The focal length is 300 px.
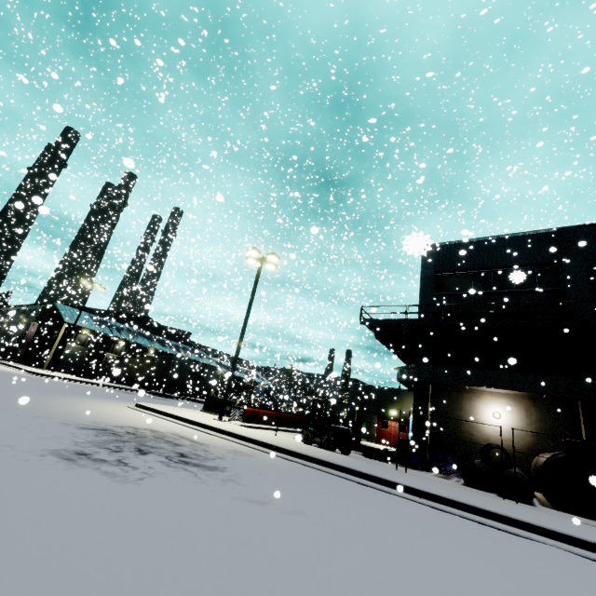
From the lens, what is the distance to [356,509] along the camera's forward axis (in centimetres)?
588

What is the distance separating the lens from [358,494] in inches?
282

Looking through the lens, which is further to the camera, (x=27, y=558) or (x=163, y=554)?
(x=163, y=554)

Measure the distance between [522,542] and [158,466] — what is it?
7559 mm

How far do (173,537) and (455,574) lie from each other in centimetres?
364

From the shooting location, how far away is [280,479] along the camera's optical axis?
710 centimetres

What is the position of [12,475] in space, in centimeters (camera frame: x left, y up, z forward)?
(394, -245, 412)

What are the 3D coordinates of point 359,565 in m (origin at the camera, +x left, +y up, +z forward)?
(-0.74, -3.22, 3.58)

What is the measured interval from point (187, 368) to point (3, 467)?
3255 cm

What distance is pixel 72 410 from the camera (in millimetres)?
10977

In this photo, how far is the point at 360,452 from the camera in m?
16.0

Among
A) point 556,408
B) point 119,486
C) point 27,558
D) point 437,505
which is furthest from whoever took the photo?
point 556,408

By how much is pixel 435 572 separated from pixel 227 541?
2.70 metres

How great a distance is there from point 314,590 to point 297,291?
6650 millimetres

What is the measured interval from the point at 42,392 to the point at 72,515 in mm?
15029

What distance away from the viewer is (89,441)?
688 cm

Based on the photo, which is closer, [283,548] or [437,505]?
[283,548]

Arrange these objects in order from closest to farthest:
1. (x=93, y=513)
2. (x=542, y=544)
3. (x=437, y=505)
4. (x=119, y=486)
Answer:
(x=93, y=513), (x=119, y=486), (x=542, y=544), (x=437, y=505)

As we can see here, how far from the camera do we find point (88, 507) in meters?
3.65

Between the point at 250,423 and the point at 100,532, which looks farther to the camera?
the point at 250,423

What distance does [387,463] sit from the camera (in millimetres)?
13688

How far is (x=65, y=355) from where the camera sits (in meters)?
38.5

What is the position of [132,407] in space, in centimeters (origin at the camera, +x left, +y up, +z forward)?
(862, -571, 1554)
